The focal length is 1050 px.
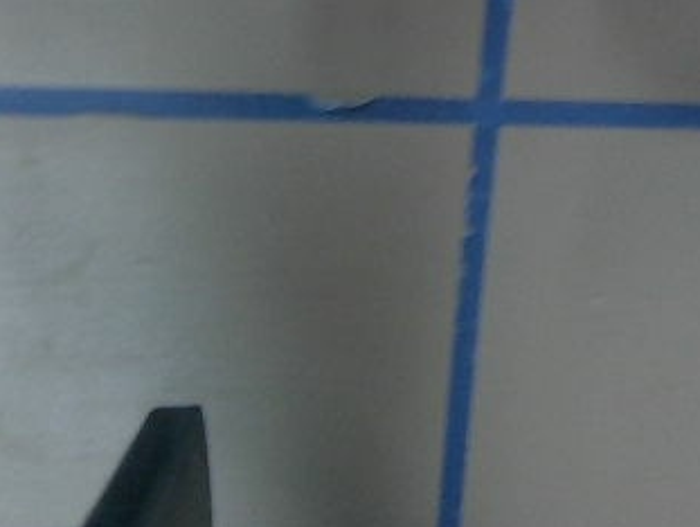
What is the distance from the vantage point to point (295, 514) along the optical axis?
0.418 meters

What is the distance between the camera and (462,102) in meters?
0.374

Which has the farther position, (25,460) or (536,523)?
(536,523)

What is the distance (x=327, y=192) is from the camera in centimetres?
37.9

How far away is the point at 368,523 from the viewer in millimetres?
423

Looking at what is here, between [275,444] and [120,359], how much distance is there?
0.218ft

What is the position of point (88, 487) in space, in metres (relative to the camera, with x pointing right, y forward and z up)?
(-0.095, 0.404, -0.081)

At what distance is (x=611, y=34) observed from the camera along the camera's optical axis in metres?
0.372

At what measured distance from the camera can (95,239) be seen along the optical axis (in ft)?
1.230

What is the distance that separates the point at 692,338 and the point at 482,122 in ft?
0.414

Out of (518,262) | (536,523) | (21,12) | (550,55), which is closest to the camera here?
(21,12)

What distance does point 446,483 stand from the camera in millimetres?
422

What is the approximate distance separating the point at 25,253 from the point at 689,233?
0.244 meters

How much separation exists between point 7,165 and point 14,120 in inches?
0.61

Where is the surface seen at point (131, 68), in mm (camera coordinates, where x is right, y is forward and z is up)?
(-73, 358, 66)

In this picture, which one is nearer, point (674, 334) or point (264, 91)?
point (264, 91)

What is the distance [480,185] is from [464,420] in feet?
0.309

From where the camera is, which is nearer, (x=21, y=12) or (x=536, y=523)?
(x=21, y=12)

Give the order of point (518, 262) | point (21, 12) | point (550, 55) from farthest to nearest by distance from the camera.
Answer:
point (518, 262) > point (550, 55) > point (21, 12)

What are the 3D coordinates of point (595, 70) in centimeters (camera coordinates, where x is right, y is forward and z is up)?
(9.0, 37.6, 7.0)

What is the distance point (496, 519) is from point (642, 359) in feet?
0.286

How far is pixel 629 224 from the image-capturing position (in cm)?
39.7

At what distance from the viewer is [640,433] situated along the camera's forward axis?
1.398 ft
